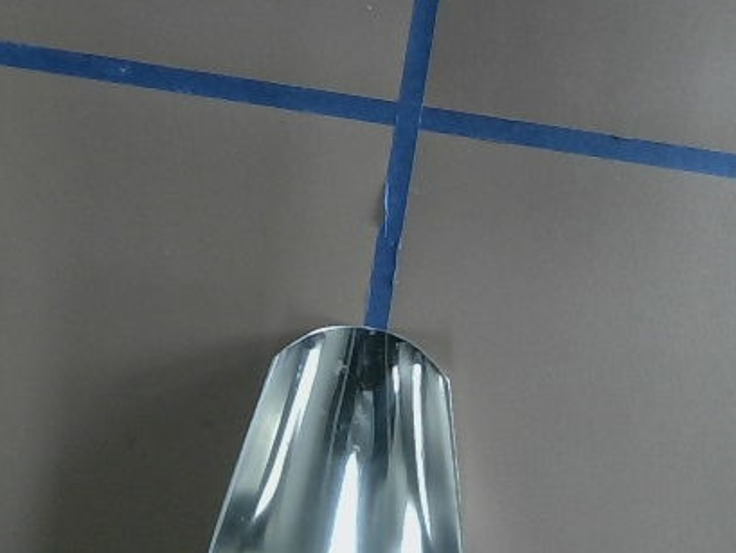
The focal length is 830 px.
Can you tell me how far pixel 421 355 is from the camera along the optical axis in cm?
33.8

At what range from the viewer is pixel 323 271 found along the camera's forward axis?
34.5 cm

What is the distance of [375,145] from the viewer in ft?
1.12

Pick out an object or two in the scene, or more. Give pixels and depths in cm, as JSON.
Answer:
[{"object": "metal scoop", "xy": [339, 525], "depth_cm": 32.4}]

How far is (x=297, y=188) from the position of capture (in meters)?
0.34

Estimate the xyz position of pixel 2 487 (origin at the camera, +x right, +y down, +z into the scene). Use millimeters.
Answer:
(-150, 86, 354)

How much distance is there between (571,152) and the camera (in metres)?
0.34

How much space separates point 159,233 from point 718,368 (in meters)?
0.24

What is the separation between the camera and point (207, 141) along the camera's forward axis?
1.128ft

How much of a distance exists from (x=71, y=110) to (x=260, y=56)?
8.0 centimetres

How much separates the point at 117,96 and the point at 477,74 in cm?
14.8

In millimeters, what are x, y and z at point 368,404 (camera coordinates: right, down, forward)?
(0, 50, 331)

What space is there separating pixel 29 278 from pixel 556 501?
9.30 inches

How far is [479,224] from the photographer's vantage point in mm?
342

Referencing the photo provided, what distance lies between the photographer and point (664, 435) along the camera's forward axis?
343 mm
